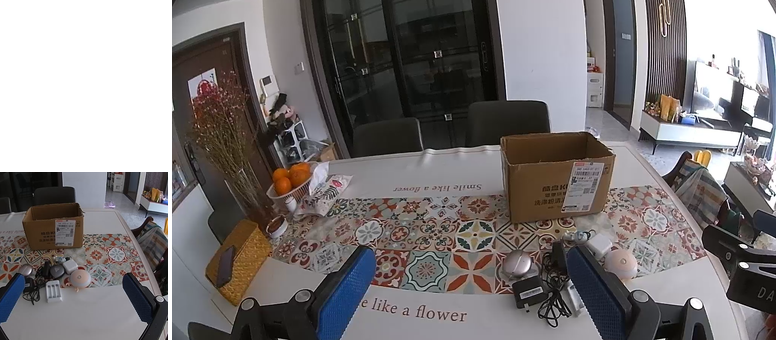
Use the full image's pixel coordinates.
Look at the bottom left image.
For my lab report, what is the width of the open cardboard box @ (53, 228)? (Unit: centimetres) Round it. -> That'd be about 23 cm.
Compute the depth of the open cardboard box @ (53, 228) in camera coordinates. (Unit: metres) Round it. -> Roughly 0.44 m.
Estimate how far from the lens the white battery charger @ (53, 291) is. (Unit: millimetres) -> It's 363 mm away.
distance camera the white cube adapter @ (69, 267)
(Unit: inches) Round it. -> It's roughly 16 in from the lens.
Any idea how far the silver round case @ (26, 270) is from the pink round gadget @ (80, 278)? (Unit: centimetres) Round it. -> It comes to 20 cm.
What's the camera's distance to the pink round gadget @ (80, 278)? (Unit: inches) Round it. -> Close to 14 in.
